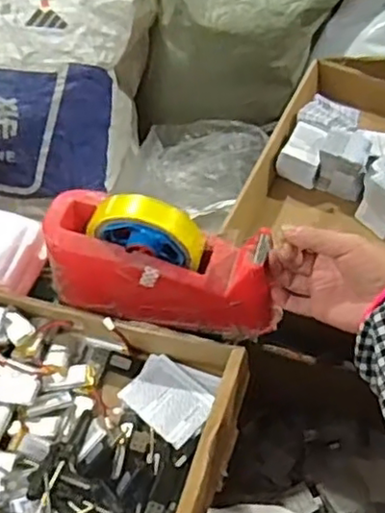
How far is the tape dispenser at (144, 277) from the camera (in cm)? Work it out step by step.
Opposite edges: (43, 238), (271, 289)
Real size ≈ 20.4 cm
Size in pixels = √((271 - 43)² + (289 - 238)²) = 234 px
Focal length ≈ 640 px
Distance = focal length × real size / size in pixels = 640 × 20.4 / 234 = 55.8 cm
